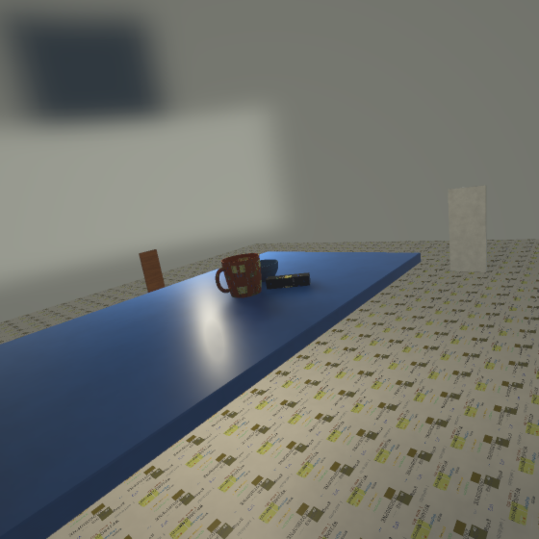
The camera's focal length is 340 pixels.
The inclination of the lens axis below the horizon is 13°.
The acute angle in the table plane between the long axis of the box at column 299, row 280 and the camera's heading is 78°.
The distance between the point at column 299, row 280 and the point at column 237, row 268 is 160 millimetres.
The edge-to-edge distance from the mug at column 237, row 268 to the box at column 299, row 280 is 10 millimetres.
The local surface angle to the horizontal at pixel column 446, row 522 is 0°.
